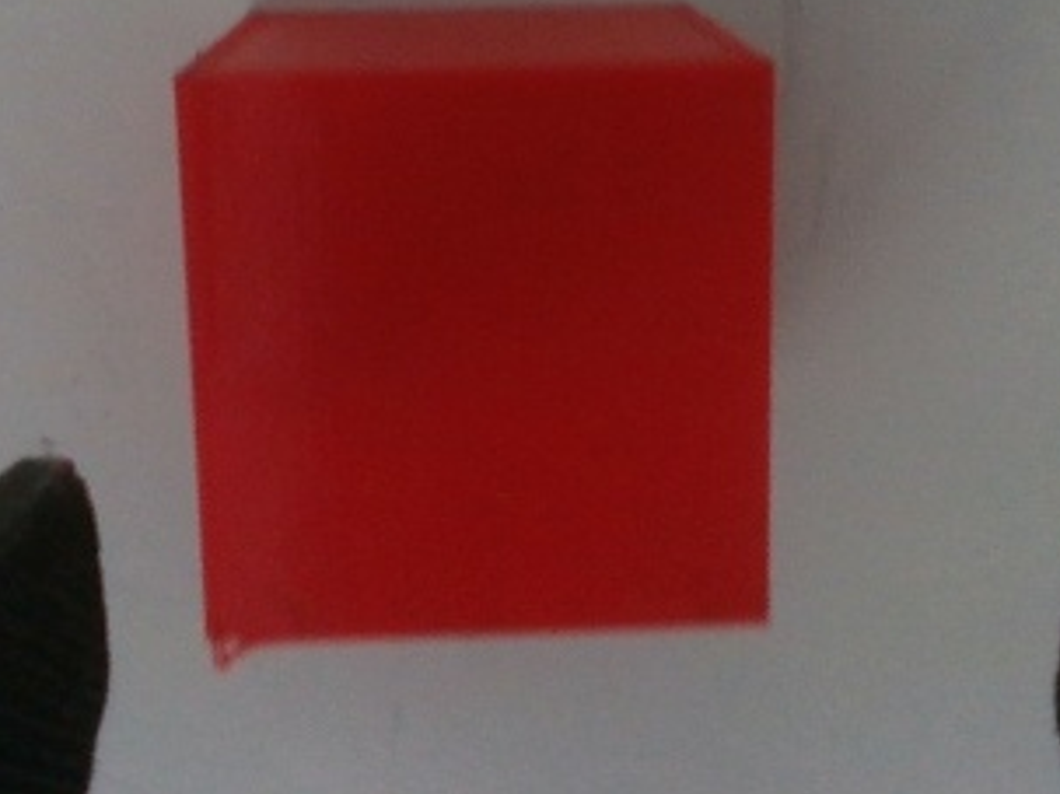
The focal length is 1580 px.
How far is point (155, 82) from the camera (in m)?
0.173
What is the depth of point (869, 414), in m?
0.183
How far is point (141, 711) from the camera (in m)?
0.188
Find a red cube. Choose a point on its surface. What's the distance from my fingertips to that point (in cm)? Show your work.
Where the fingertips would meet: at (571, 602), depth ≈ 11.9 cm
Red cube: at (481, 341), depth ≈ 12.7 cm
Forward = object depth - fingertip depth = 12.7 - 11.9 = 0.8 cm
Right of the fingertips ≈ -0.7 cm
Down from the fingertips ≈ -1.9 cm
Straight-line distance = sqrt(forward^2 + right^2 + down^2) = sqrt(0.8^2 + (-0.7)^2 + (-1.9)^2) = 2.2 cm
